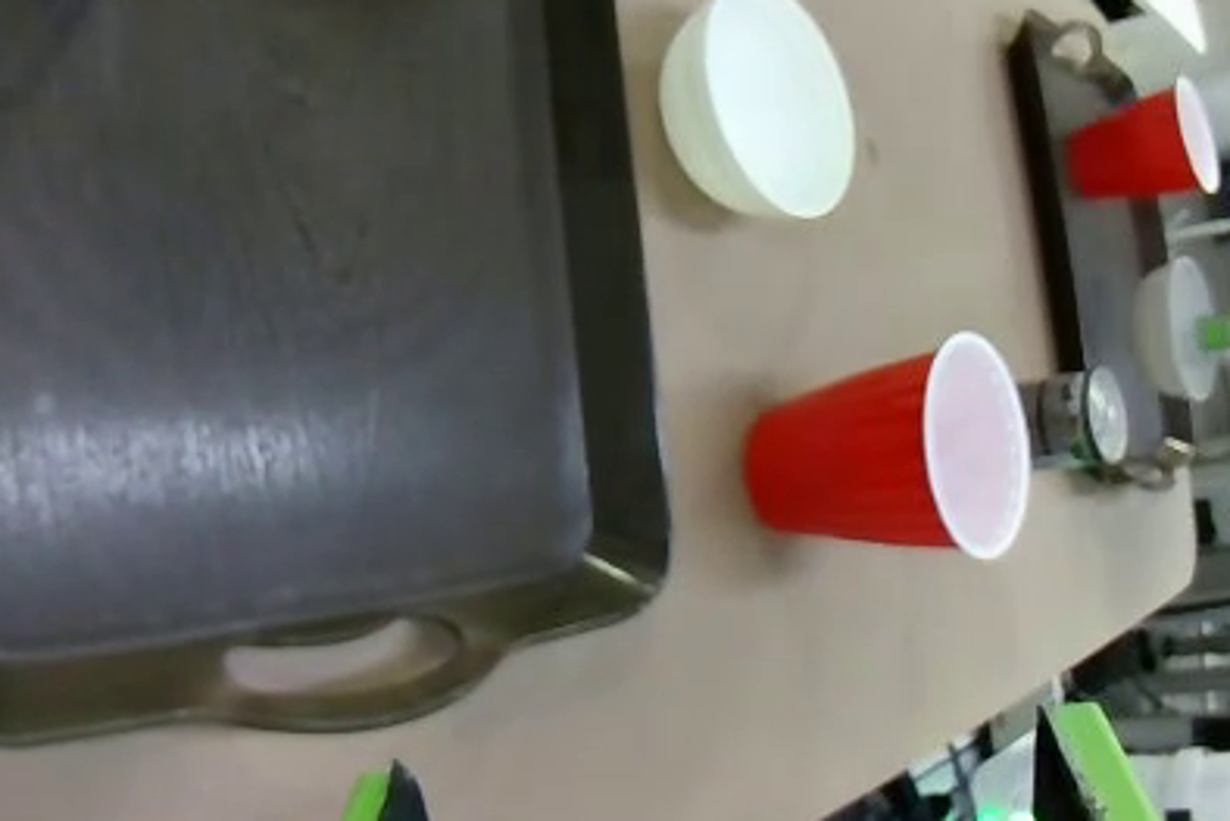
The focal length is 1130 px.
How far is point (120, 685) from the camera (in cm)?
27.1
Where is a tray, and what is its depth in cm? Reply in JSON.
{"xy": [263, 307], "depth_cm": 33.8}
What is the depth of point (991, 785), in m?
0.950
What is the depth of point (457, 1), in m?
0.421
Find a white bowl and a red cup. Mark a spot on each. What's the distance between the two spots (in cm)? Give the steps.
White bowl: pixel (757, 104), depth ≈ 49.0 cm
Red cup: pixel (910, 451), depth ≈ 45.1 cm
Gap in the image plane ≈ 15.9 cm
Depth gap = 49.0 - 45.1 = 3.9 cm
Total distance = √(gap in the image plane² + depth gap²) = √(15.9² + 3.9²) = 16.4 cm
